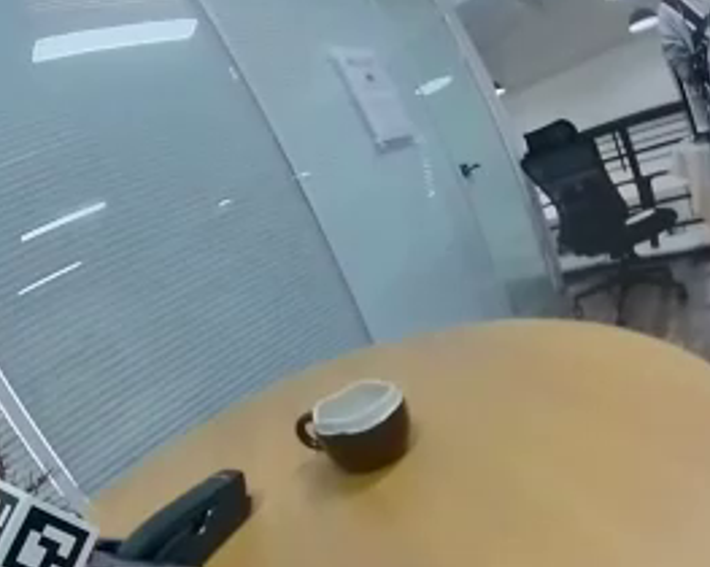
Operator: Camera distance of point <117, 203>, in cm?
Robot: Point <117, 203> sits about 95.4cm away.
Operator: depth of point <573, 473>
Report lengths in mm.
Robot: Depth: 272mm.
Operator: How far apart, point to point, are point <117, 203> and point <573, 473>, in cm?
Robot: Estimated: 108.3cm.
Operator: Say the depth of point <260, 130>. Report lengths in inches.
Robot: Around 53.0in.
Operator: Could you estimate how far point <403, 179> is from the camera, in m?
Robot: 1.839m from the camera.
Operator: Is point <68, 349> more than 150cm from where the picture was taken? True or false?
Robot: false
